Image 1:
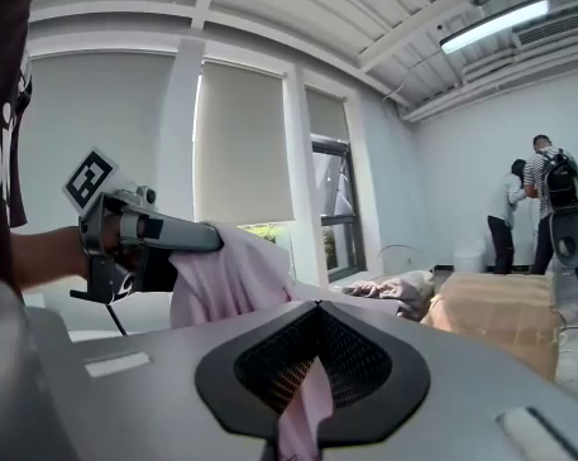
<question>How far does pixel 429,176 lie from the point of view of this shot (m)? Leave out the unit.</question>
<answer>2.33</answer>
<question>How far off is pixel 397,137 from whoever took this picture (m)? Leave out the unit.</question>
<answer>2.14</answer>
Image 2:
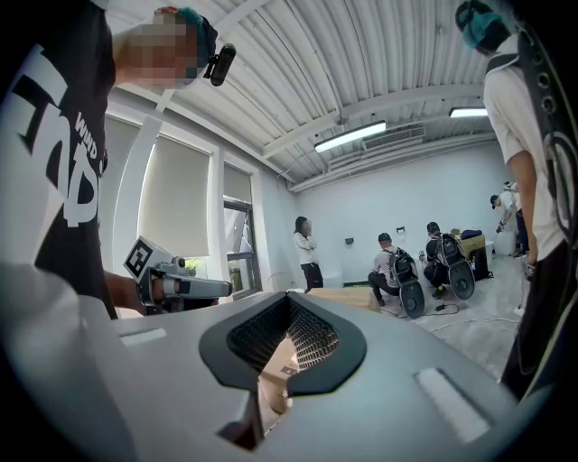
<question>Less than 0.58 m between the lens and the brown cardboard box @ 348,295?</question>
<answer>no</answer>
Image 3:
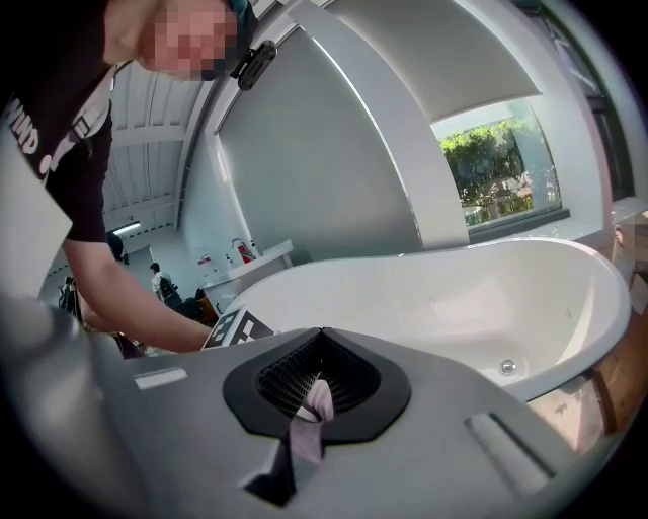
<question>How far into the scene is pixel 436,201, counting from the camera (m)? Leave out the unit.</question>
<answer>0.52</answer>
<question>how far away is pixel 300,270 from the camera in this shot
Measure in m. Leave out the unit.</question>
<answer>0.83</answer>
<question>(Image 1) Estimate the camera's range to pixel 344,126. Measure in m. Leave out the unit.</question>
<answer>1.94</answer>
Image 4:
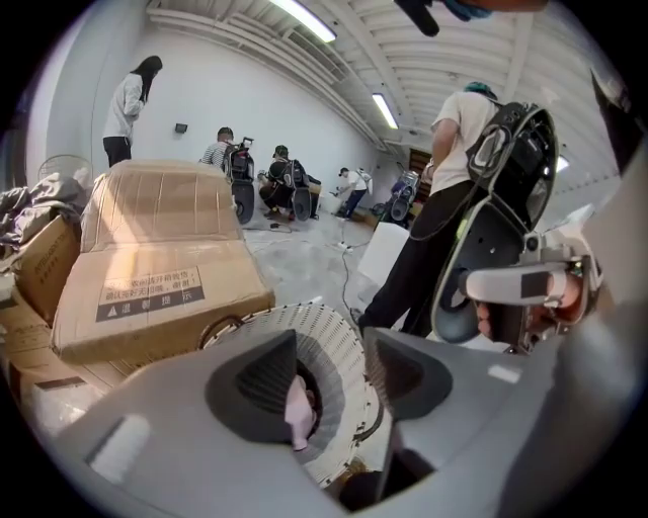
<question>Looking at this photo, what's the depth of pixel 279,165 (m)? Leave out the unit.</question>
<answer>1.75</answer>
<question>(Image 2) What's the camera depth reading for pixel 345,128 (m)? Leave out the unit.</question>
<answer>1.80</answer>
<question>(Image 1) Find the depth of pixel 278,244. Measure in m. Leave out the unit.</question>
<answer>1.72</answer>
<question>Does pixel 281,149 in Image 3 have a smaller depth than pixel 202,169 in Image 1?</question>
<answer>yes</answer>
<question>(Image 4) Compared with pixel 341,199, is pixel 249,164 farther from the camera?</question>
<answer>no</answer>
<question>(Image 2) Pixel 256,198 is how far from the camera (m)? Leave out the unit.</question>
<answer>2.28</answer>
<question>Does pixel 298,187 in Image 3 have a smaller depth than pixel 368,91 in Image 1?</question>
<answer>yes</answer>
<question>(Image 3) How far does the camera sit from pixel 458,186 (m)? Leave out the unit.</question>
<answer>0.67</answer>
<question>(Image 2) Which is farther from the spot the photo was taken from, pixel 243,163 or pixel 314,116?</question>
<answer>pixel 243,163</answer>
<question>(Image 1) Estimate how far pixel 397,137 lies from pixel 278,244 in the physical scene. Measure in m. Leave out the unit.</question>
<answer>2.13</answer>
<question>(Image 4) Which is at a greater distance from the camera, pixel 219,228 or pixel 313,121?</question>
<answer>pixel 313,121</answer>
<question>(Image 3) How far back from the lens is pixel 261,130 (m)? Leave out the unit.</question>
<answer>1.03</answer>
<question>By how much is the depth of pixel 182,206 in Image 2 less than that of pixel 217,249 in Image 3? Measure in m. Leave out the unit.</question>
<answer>0.62</answer>
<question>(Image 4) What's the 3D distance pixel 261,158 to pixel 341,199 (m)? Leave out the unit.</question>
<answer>2.04</answer>
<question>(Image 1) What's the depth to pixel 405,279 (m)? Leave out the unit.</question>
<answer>1.03</answer>
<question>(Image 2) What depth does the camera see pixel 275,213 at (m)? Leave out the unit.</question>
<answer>2.53</answer>
